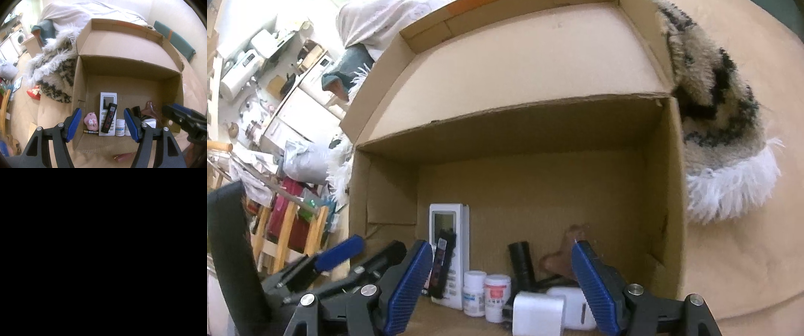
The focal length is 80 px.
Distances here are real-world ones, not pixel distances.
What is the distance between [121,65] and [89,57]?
7.0 centimetres

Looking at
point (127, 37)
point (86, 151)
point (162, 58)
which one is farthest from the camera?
point (127, 37)

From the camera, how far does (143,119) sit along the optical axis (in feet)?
0.699

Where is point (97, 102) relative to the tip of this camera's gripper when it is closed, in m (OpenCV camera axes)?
(-0.013, 0.007, 0.092)

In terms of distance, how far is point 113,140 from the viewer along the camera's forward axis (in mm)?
163

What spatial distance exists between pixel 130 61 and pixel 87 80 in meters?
0.136

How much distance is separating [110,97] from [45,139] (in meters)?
0.177

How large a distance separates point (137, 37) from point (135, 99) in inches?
8.35

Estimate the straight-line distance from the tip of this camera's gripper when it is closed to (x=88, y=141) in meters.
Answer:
0.095

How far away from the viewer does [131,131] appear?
0.076 meters

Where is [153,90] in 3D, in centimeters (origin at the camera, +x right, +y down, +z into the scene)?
(17.5, 0.7, 23.8)

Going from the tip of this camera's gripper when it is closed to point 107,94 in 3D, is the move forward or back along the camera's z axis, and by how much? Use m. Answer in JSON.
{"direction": "forward", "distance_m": 0.079}

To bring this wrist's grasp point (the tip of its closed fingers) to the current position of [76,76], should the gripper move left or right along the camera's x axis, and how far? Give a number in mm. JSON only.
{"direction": "left", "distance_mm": 45}

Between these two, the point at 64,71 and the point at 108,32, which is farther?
the point at 108,32

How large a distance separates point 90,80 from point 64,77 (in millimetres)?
78

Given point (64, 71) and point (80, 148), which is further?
point (64, 71)

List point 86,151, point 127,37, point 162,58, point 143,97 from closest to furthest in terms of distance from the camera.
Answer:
1. point 86,151
2. point 162,58
3. point 127,37
4. point 143,97

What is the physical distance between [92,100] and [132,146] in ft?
0.532

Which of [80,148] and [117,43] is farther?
[117,43]

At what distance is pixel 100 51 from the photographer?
145mm

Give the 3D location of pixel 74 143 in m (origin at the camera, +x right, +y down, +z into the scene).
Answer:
(-0.051, 0.100, 0.112)

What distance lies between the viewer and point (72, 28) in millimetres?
168

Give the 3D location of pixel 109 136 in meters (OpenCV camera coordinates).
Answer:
(0.018, 0.132, 0.187)

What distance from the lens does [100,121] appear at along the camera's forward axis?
0.194m

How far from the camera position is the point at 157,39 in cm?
22.4

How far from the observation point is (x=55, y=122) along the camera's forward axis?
200 millimetres

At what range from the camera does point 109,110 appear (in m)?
0.189
